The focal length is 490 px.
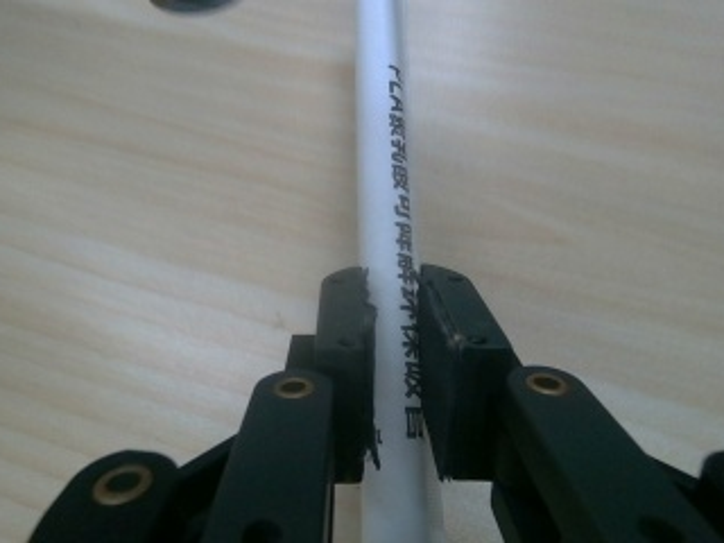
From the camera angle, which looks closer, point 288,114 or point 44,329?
point 44,329

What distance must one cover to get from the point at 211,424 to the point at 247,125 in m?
0.106

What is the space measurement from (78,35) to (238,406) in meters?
0.175

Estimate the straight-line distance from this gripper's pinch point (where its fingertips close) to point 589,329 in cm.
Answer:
7.0

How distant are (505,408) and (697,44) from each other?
20.7cm

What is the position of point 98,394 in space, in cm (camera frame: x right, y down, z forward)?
(-7.3, 3.4, 13.3)

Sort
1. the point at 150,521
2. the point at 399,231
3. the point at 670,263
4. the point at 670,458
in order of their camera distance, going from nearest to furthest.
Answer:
the point at 150,521
the point at 399,231
the point at 670,458
the point at 670,263

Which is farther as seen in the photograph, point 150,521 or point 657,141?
point 657,141

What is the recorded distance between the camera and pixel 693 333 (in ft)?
0.474

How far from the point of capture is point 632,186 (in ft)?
0.552

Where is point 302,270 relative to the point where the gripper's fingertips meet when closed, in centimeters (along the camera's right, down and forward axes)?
(-2.4, -0.7, 3.9)

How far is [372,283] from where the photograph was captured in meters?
0.101

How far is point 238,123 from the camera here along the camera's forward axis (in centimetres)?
17.9

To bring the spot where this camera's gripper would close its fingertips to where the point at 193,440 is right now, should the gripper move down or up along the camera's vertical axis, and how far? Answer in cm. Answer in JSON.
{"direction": "down", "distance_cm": 3.8}

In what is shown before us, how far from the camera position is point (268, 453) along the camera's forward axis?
2.19 inches

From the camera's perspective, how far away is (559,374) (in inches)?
2.86

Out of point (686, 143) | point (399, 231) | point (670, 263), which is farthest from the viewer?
point (686, 143)

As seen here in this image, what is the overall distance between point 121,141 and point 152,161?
17 mm

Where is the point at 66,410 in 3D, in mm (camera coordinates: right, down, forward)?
(-81, 38, 131)

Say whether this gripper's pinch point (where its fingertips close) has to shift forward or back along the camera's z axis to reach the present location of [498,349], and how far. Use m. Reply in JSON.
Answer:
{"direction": "back", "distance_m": 0.039}

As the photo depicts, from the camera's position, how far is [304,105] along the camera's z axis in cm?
18.4

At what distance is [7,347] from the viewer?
139mm

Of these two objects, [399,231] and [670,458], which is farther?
[670,458]

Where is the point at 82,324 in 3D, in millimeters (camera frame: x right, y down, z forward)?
(-83, 16, 143)

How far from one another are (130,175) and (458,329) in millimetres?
138

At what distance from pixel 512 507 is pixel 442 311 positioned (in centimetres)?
3.1

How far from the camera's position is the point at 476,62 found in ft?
0.639
